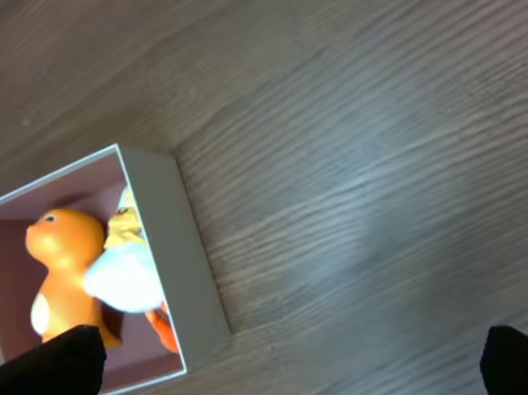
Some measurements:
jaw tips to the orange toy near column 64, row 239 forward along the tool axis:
25.4 cm
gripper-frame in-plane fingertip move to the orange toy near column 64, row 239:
left 21.2 cm; down 11.6 cm
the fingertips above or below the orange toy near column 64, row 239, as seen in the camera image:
below
